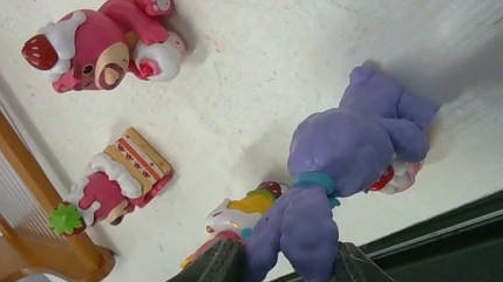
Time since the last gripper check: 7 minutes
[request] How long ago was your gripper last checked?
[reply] My gripper was last checked 7 minutes ago.
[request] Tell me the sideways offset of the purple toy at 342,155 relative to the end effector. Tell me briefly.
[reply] Close to 0.019 m to the right.
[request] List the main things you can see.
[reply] Several colourful toy figures, a pale surface, an orange-brown railed object, gripper fingers
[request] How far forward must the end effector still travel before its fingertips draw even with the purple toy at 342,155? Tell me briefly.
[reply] 0.009 m ahead.
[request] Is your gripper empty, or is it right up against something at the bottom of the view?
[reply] It is right up against a toy at the bottom of the view.
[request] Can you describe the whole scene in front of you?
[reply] Several small, colourful toy figures are spread over a pale surface, some pinkish-red and one purple with long ears. An orange-brown object with rails is at the left edge, and there is a dark area in the lower right corner. The dark tips of my gripper show at the bottom.
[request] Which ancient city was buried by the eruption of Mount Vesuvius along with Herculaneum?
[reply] Pompeii
